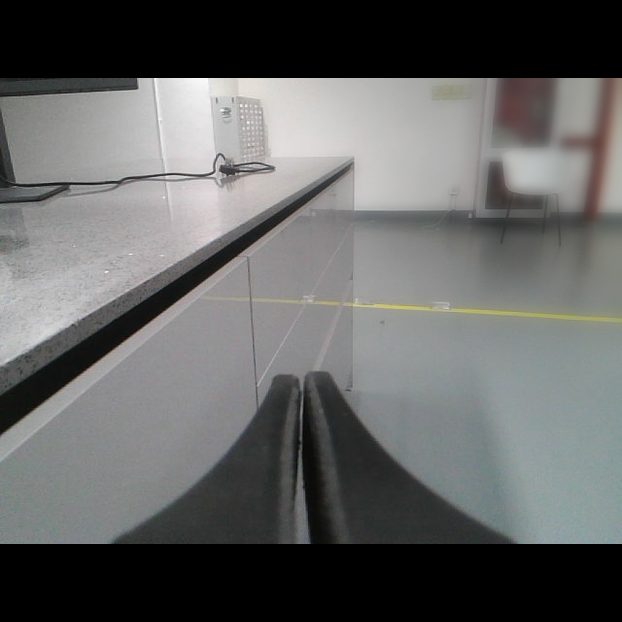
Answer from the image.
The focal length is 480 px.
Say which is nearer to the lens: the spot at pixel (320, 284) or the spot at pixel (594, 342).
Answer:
The spot at pixel (320, 284).
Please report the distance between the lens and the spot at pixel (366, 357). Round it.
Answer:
2.1 meters.
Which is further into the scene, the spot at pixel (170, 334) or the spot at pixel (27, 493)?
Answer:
The spot at pixel (170, 334).
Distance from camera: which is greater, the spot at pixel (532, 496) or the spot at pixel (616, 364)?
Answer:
The spot at pixel (616, 364).
